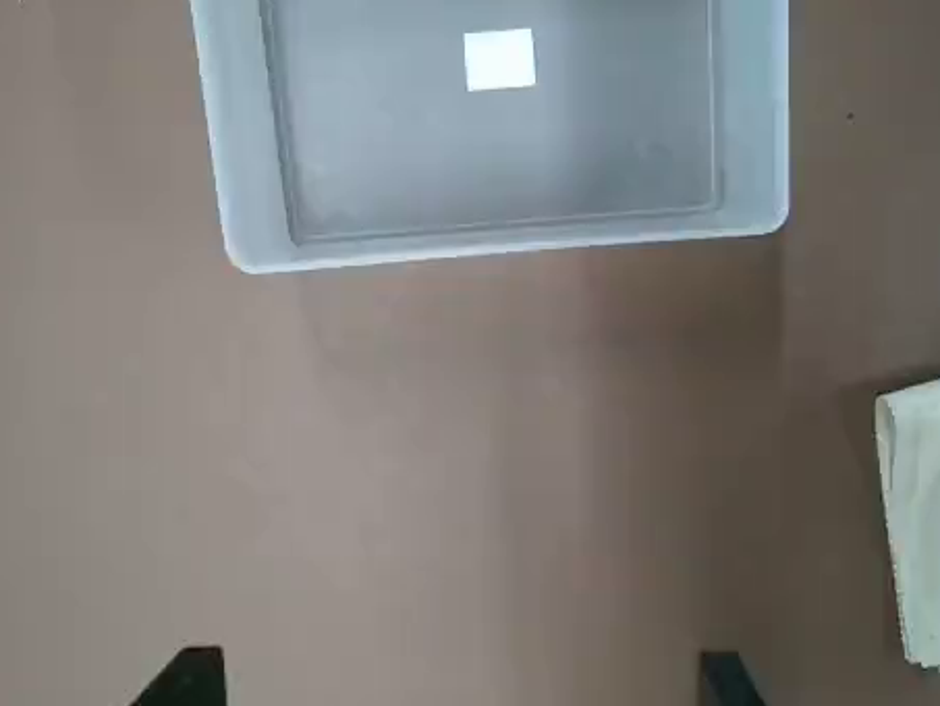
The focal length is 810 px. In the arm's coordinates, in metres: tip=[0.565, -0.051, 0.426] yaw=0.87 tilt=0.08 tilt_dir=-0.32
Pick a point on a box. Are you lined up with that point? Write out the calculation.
Box: pixel (239, 142)
Spot straight below the gripper: (490, 352)
Gap right in the picture ≈ -0.151 m
Gap up in the picture ≈ 0.138 m
Picture right, in the arm's axes = (cos(yaw), sin(yaw)) = (cos(0.87), sin(0.87)) = (0.645, 0.764)
Picture up, in the arm's axes = (-sin(yaw), cos(yaw)) = (-0.764, 0.645)
Move = gap right * picture right + gap up * picture up = -0.151 * (0.645, 0.764) + 0.138 * (-0.764, 0.645) = (-0.203, -0.026) m
New position = tip + move = (0.565, -0.051) + (-0.203, -0.026) = (0.362, -0.077) m
Distance to move = sqrt((-0.203)^2 + (-0.026)^2) = 0.205 m
Lined up (within 0.02 m)? 0.205 >= 0.02, so no
